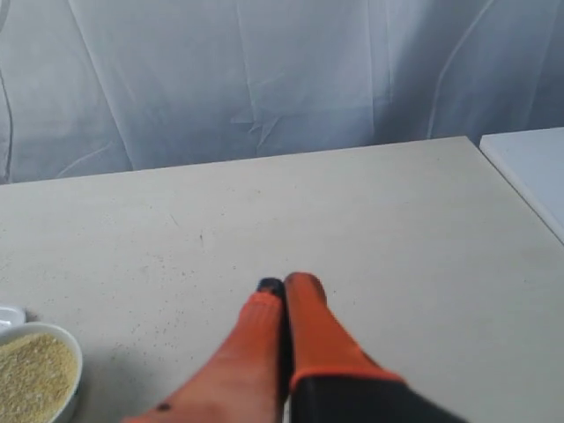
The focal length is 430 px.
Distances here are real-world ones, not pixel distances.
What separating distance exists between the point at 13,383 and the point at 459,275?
46.5cm

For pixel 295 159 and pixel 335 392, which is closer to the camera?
pixel 335 392

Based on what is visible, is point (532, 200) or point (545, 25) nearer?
point (532, 200)

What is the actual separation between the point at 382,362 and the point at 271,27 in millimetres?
528

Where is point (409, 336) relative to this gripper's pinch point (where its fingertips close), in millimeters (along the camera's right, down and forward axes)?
(130, 112, 329)

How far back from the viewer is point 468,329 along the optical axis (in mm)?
452

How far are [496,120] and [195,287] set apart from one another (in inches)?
26.51

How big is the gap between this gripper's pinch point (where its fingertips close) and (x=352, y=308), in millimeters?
379

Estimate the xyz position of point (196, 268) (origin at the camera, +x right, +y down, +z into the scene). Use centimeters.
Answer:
(-10.5, 9.2, 54.1)

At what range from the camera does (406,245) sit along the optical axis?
0.548 metres

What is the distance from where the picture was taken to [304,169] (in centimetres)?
69.3

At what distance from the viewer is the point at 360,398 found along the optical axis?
0.211ft

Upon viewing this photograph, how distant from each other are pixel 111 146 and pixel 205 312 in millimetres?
465

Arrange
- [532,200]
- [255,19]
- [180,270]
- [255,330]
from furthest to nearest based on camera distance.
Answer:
[255,19] > [532,200] > [180,270] > [255,330]

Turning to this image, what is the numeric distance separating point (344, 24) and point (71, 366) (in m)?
0.610

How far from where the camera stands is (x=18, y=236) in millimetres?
610

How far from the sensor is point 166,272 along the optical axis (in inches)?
21.23

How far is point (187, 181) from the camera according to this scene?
2.265 feet

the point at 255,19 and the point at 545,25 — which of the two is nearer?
the point at 255,19

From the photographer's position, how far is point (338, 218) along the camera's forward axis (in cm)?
59.6

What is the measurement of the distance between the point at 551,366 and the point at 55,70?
2.602 feet

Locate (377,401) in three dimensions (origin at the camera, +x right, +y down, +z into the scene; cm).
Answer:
(1.4, 3.0, 6.3)

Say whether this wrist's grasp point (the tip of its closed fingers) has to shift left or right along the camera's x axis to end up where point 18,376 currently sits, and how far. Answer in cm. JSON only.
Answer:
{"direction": "left", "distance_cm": 23.6}

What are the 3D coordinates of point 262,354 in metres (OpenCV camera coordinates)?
(-0.003, 0.029, 0.080)

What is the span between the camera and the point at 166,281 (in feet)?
1.731

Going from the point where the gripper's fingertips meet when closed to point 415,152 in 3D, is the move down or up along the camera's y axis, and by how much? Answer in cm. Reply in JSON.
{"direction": "up", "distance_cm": 10.2}

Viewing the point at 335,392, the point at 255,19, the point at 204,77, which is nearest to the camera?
the point at 335,392
